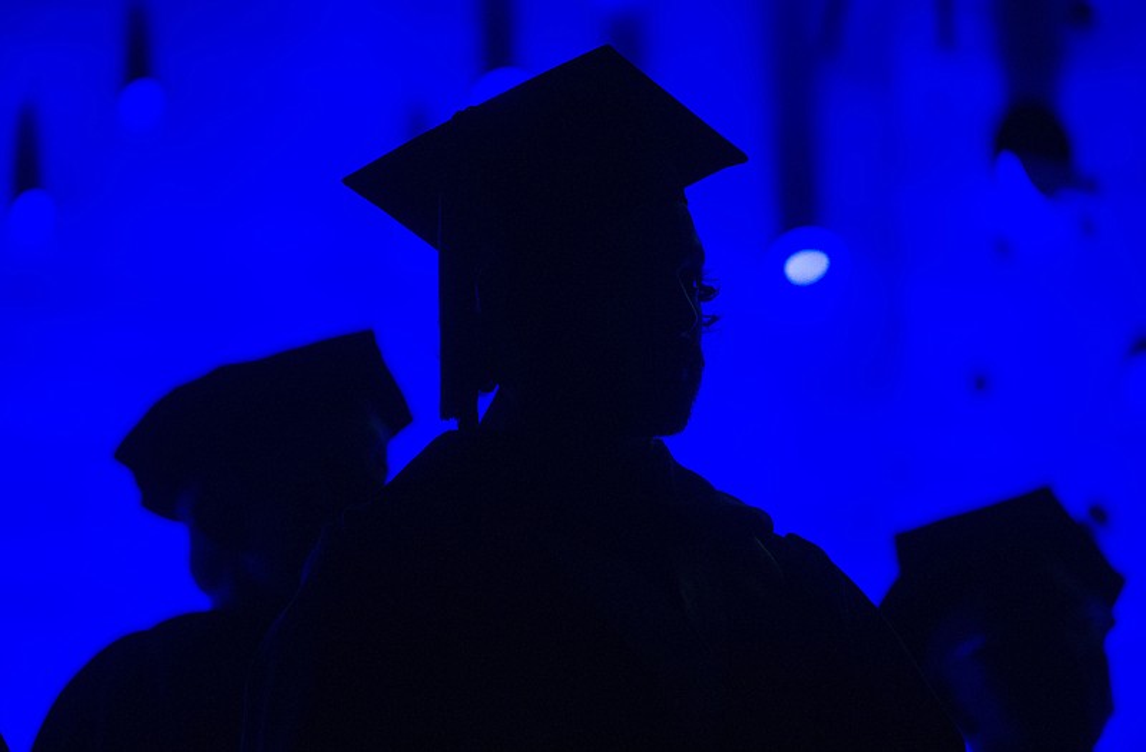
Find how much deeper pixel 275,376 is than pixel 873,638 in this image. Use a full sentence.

The additional distance from the camera to pixel 275,376, beyond pixel 873,638, is 0.357 meters.

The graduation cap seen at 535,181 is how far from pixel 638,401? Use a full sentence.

Measured point to point, pixel 638,401 and the graduation cap seen at 535,181 are 0.164 meters apart.

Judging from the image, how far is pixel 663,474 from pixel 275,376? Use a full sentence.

A straight line from pixel 663,474 to pixel 275,376 would be 0.459 meters long.

